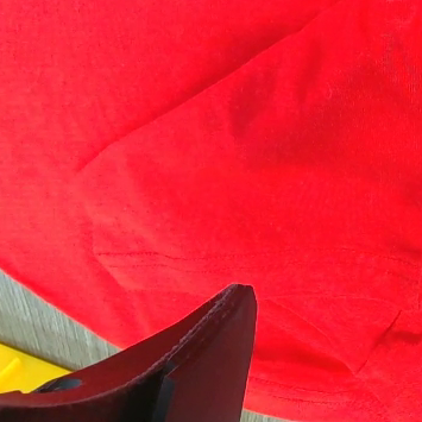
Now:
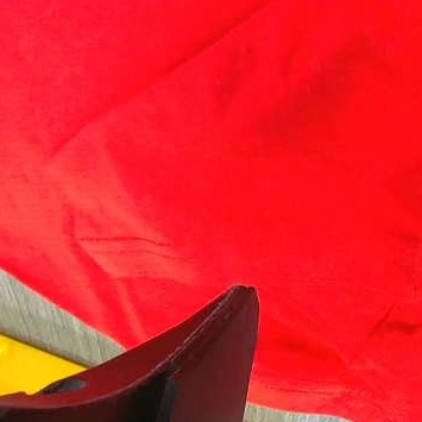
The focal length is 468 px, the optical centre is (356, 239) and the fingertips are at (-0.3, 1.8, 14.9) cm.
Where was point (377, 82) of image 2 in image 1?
[384, 107]
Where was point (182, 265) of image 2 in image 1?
[196, 278]
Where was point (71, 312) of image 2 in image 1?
[85, 324]
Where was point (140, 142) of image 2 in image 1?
[160, 161]
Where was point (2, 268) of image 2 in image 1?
[19, 281]
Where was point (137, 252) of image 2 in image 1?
[152, 266]
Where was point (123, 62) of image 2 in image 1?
[145, 89]
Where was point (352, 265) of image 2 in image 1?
[359, 277]
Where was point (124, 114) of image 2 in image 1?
[144, 136]
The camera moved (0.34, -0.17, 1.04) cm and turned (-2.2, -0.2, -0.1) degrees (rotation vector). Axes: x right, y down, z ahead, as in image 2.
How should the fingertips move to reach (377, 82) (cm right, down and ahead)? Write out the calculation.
Match in image 1: (384, 107)
Lens distortion: small
With the camera's turn undone = (384, 107) rotated by (2.2, 0.2, 0.1) degrees = (386, 87)
Shift in x = 386 − 377 = 9 px, too small to triangulate
Estimated depth ≈ 14.3 cm
Right of the camera = (x − centre x) × depth ÷ focal length = (377 − 356) × 14.3 ÷ 468 = 0.6 cm
Down from the camera = (y − centre y) × depth ÷ focal length = (82 − 239) × 14.3 ÷ 468 = -4.8 cm
From the fingertips = (right, down, depth) − fingertips = (0.6, -4.8, 14.3) − (-0.3, 1.8, 14.9) = (0.9, -6.6, -0.6) cm
Would closing now pinch that exact spot? no
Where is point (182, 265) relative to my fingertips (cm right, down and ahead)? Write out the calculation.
Match in image 1: (196, 278)
Lens distortion: small
With the camera's turn undone = (196, 278) rotated by (2.2, 0.2, 0.1) degrees = (198, 260)
Shift in x = 198 − 182 = 16 px
Pixels from centre = 198 − 356 = -158 px
Depth = (focal length × move right − pixels from centre × move ahead) ÷ shift = (468 × 0.34 − (-158) × 1.04) ÷ 16 = (159.12 − (-164.32)) ÷ 16 = 323.44 ÷ 16 = 20.2 cm
Right of the camera = (x − centre x) × depth ÷ focal length = (182 − 356) × 20.2 ÷ 468 = -7.5 cm
Down from the camera = (y − centre y) × depth ÷ focal length = (265 − 239) × 20.2 ÷ 468 = 1.1 cm
From the fingertips = (right, down, depth) − fingertips = (-7.5, 1.1, 20.2) − (-0.3, 1.8, 14.9) = (-7.2, -0.7, 5.3) cm
Would closing now pinch that exact spot? no
